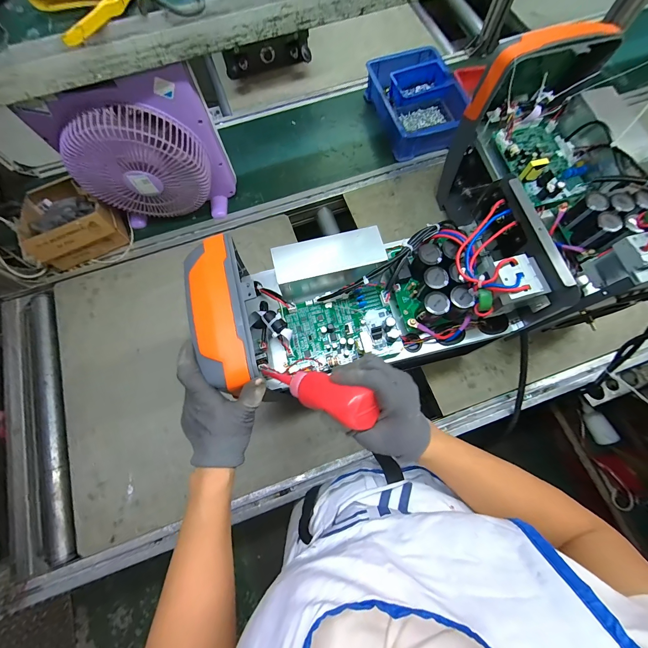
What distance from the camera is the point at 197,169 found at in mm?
605

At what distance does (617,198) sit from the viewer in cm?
43.4

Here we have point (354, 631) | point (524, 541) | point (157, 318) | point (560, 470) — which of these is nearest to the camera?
point (354, 631)

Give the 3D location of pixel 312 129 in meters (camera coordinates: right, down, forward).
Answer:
(-0.034, -0.562, 0.853)

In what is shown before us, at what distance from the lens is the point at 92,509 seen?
56.7 centimetres

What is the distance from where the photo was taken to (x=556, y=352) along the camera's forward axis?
679 mm

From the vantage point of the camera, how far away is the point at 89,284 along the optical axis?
72.2cm

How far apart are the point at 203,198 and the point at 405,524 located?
726 mm

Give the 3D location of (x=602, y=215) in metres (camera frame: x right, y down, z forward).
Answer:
(0.406, -0.159, 0.430)

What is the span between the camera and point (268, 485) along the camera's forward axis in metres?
0.58

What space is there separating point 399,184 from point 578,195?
1.308 ft

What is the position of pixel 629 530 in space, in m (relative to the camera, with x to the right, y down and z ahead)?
(0.966, 0.655, 0.934)

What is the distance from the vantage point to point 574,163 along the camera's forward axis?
1.686 feet

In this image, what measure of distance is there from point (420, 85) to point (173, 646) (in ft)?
3.81

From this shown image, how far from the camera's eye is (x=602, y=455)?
955 millimetres

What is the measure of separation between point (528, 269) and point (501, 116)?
35.7 centimetres

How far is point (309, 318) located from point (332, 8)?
476 millimetres

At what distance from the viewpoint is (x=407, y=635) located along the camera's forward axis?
0.572 ft

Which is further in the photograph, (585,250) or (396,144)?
(396,144)

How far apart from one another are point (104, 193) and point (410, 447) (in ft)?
2.45

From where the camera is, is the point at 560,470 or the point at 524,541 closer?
the point at 524,541

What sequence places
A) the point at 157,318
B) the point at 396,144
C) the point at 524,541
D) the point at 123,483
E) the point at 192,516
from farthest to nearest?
the point at 396,144 > the point at 157,318 > the point at 123,483 > the point at 192,516 > the point at 524,541

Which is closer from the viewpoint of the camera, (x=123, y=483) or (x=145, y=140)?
(x=145, y=140)
